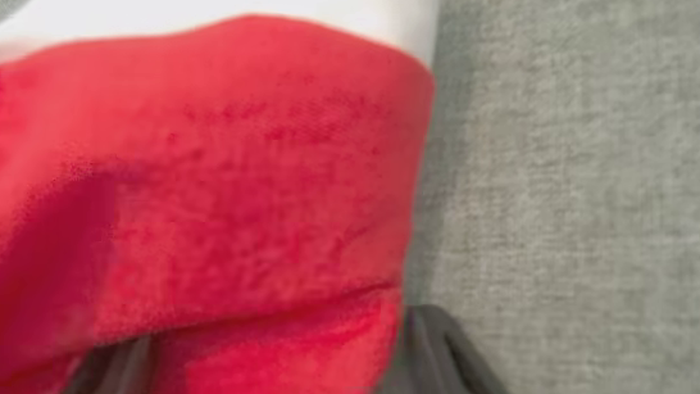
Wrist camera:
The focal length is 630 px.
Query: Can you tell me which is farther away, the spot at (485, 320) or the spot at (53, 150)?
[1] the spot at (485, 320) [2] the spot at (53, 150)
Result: [1]
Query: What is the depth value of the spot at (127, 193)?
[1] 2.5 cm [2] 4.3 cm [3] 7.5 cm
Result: [3]
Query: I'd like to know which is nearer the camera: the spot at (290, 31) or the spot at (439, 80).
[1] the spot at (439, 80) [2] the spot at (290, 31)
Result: [2]
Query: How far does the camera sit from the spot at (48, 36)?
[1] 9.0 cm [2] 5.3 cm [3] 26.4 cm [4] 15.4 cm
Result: [1]
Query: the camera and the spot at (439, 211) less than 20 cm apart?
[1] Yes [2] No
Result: [1]
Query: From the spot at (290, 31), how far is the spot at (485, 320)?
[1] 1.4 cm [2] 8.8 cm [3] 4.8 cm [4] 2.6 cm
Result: [3]
